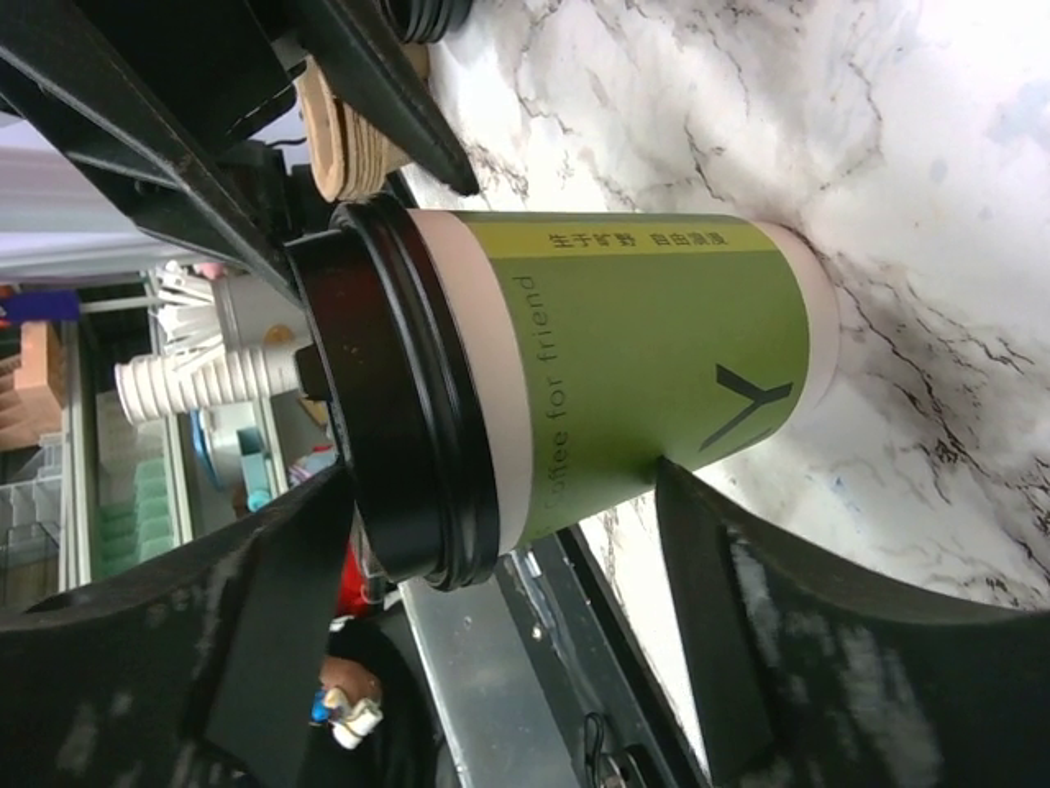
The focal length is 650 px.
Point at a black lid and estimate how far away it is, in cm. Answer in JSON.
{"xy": [406, 409], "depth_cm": 11.5}
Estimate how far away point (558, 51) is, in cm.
26.0
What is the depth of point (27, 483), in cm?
222.4
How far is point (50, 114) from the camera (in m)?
0.154
